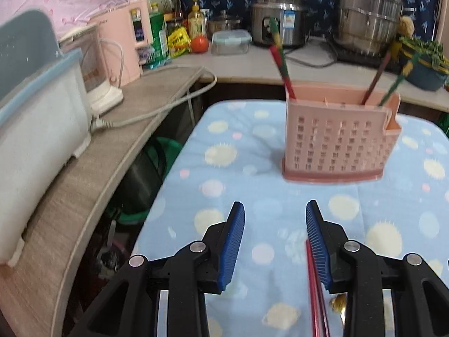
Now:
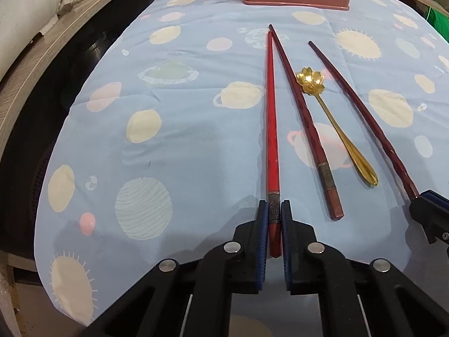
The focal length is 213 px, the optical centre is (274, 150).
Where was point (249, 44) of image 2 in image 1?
[289, 256]
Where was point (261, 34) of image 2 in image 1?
[300, 240]
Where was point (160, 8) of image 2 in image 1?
[198, 163]
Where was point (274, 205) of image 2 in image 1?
out of view
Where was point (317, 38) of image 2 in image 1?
hidden
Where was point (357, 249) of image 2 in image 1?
out of view
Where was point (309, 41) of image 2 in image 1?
hidden
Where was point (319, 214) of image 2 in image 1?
out of view
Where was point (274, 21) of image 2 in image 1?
hidden
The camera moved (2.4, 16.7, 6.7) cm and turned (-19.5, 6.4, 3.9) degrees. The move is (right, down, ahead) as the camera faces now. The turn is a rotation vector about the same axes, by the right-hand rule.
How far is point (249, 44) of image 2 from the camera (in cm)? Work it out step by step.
Match in image 1: (289, 256)
Lens distortion: too large to triangulate
Depth by eye ≈ 21.8 cm
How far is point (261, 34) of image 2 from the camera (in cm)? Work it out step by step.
Match in image 1: (300, 240)
Lens distortion: too large to triangulate
Depth by eye ≈ 23.1 cm
